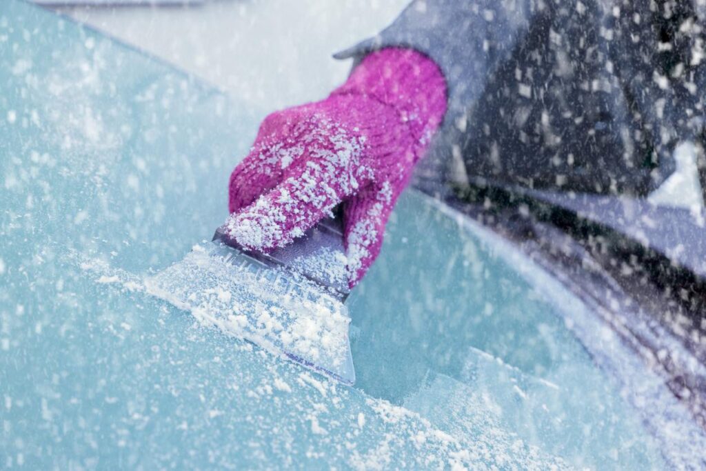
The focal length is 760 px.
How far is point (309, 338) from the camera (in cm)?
39.0
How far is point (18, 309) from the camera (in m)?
0.341
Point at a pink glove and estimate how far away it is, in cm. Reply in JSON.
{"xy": [339, 156], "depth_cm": 47.5}
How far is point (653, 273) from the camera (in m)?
0.582
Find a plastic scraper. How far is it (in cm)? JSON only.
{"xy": [271, 295], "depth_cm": 40.4}
